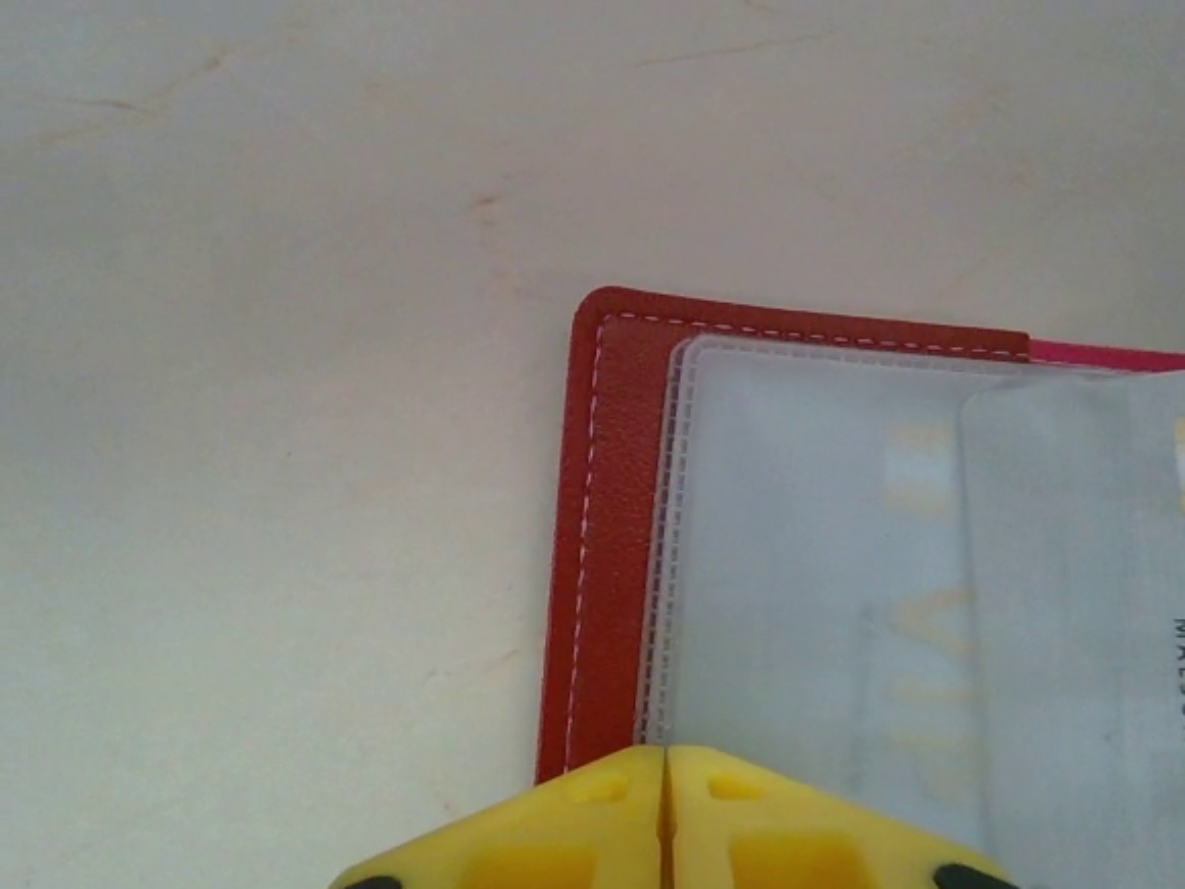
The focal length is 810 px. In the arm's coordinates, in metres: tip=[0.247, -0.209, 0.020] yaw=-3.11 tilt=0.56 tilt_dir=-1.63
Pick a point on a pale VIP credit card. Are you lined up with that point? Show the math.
Pale VIP credit card: at (1145, 675)
Where the gripper would land: (665, 772)
Gap right in the image ≈ 0.053 m
Gap up in the image ≈ 0.013 m
Image right, in the arm's axes = (cos(yaw), sin(yaw)) = (cos(-3.11), sin(-3.11)) = (-1.000, -0.032)
Image up, in the arm's axes = (-sin(yaw), cos(yaw)) = (0.032, -1.000)
Move = gap right · image right + gap up · image up = 0.053 · (-1.000, -0.032) + 0.013 · (0.032, -1.000) = (-0.053, -0.015) m
New position = tip + move = (0.247, -0.209) + (-0.053, -0.015) = (0.194, -0.224) m
Distance to move = √((-0.053)² + (-0.015)²) = 0.055 m
Lined up (within 0.02 m)? 0.055 ≥ 0.02, so no
